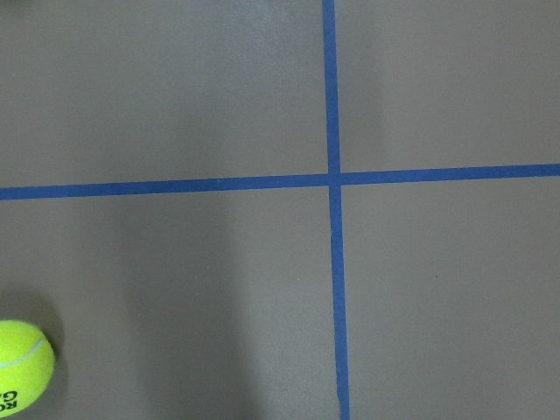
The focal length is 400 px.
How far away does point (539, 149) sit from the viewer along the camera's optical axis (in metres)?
0.336

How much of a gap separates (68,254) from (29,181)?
6.8 cm

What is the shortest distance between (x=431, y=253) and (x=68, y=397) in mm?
330

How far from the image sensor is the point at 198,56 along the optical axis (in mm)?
331

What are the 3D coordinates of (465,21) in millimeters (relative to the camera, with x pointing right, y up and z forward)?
(152, 154, 331)

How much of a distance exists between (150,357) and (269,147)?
0.203 metres

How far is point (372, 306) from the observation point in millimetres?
340

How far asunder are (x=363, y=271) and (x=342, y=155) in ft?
0.325

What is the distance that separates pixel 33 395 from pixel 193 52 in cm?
29.1

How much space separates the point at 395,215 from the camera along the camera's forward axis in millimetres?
337

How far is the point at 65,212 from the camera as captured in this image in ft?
1.096

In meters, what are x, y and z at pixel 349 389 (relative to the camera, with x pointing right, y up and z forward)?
(0.059, -0.154, 0.342)

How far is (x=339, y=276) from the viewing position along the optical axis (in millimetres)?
339

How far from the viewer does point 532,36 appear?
33.2 centimetres

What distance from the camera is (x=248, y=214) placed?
13.23 inches

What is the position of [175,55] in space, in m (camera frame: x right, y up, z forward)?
(-0.086, 0.125, 0.331)

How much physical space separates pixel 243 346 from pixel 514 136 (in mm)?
287

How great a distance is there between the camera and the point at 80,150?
1.091ft
